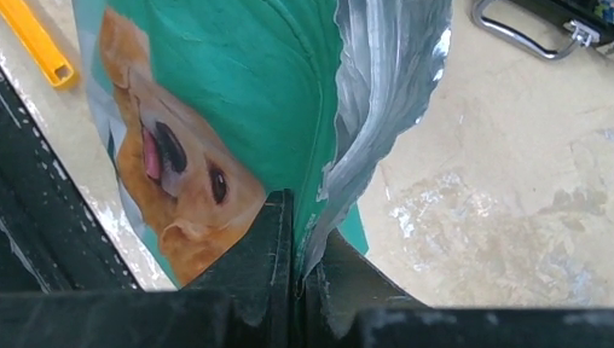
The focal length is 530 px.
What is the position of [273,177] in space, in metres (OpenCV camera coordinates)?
(-0.009, 0.001, 0.145)

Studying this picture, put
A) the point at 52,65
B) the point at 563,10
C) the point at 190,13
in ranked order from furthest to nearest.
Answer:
the point at 563,10
the point at 52,65
the point at 190,13

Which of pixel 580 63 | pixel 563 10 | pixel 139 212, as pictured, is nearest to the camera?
pixel 139 212

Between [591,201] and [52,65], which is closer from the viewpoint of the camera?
[52,65]

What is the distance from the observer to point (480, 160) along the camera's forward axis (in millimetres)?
498

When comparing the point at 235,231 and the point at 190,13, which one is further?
the point at 235,231

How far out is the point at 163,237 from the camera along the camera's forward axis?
21.0 centimetres

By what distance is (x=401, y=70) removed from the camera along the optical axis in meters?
0.096

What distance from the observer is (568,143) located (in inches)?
20.19

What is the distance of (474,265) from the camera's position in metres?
0.502

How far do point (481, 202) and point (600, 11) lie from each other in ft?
0.687

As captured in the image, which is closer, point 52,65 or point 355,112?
point 355,112

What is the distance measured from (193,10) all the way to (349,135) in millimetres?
57

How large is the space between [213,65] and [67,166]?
35.5cm

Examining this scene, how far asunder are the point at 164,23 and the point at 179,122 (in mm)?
39

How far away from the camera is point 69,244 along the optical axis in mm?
440

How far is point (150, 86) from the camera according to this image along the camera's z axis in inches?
6.58

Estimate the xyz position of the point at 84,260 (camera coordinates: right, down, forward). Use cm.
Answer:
(-18.7, 7.2, 44.2)

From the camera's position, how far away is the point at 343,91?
0.100m

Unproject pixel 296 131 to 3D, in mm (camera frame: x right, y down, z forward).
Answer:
(-3, -11, 130)

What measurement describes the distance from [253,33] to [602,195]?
504 mm

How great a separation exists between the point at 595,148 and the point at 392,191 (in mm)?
213

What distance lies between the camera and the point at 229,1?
0.123m
